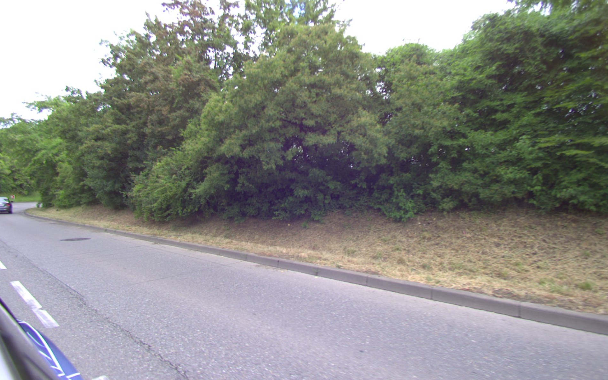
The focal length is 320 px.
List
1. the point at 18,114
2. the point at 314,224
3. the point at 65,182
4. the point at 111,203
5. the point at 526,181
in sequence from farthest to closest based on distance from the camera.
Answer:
the point at 18,114 → the point at 65,182 → the point at 111,203 → the point at 314,224 → the point at 526,181

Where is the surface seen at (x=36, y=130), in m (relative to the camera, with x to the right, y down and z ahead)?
(-24.03, -5.19, 28.19)

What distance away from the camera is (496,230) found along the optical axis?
6.13 meters

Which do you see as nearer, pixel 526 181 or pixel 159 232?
pixel 526 181

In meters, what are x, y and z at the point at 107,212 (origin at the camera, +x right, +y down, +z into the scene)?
(-11.93, 1.31, 19.16)

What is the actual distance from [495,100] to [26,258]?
444 inches

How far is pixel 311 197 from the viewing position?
9.64 metres

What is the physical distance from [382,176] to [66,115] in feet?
62.2

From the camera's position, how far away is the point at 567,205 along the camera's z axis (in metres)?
6.07

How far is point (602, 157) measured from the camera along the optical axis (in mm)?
5432

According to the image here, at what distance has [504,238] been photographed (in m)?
5.98

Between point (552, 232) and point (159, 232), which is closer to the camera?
point (552, 232)

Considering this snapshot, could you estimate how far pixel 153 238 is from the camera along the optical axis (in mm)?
9955

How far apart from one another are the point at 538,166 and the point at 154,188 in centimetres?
1203

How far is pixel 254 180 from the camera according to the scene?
10404mm

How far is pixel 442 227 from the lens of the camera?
6.81 metres

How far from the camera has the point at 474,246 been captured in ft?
19.7

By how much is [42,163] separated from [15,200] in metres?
39.5

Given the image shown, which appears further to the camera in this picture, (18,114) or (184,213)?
(18,114)

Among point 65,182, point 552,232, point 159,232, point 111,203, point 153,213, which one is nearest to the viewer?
point 552,232

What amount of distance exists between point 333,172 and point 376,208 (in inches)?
67.7

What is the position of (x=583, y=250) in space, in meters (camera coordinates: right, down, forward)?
(4.46, 0.93, 5.15)

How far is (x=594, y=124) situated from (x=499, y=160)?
5.10ft
